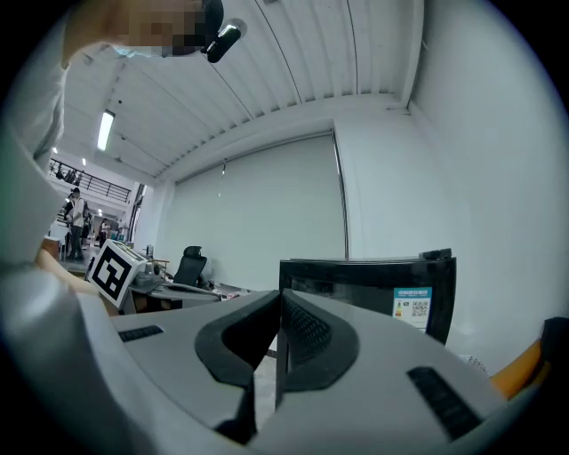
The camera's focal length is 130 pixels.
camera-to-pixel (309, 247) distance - 4.4 ft
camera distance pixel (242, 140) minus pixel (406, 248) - 2.9 ft
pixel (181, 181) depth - 8.6 ft
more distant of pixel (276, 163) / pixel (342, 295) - pixel (276, 163)
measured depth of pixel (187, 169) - 7.5 ft
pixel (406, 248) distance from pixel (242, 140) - 7.6 ft
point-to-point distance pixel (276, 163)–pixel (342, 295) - 5.8 ft
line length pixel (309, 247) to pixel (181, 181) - 10.6 ft
